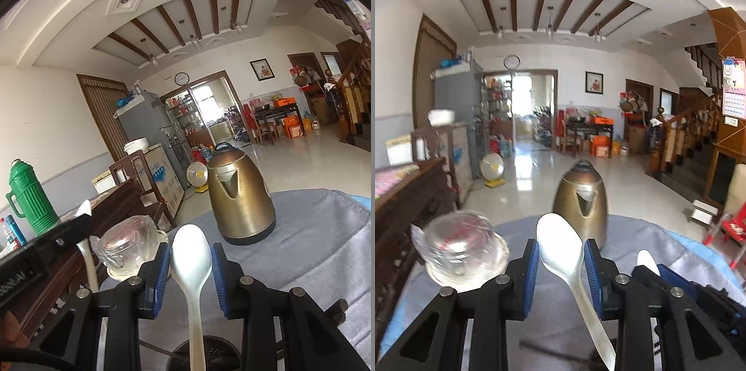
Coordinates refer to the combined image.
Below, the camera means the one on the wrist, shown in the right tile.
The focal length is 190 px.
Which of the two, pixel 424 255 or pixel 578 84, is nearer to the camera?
pixel 424 255

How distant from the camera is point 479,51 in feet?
10.218

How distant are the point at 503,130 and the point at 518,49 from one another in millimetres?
1988

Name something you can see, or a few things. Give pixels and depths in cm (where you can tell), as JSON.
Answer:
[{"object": "dark wooden sideboard", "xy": [378, 231]}, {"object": "white plastic rice paddle", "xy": [564, 261], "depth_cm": 11.6}, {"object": "dark thin stick", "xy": [552, 352], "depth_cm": 21.5}]

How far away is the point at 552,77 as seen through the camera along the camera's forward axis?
384.0 centimetres

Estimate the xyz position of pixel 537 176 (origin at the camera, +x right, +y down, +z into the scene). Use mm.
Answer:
(-345, -134, 2760)

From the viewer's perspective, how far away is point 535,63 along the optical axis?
356.6 centimetres

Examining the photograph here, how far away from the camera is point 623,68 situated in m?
3.906

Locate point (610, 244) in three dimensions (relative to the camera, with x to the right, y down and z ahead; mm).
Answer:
(142, 165, 496)

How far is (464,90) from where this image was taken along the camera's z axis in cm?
209.3

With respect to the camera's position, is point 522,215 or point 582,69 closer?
point 522,215

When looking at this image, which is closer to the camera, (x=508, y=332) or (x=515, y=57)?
(x=508, y=332)

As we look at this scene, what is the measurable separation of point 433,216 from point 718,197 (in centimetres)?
261.9

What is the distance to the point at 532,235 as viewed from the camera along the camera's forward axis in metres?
0.526

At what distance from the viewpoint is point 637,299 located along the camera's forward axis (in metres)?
0.058

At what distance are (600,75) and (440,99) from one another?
3.571 meters

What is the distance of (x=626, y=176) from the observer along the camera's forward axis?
114.04 inches

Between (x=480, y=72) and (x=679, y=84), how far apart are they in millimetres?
5236
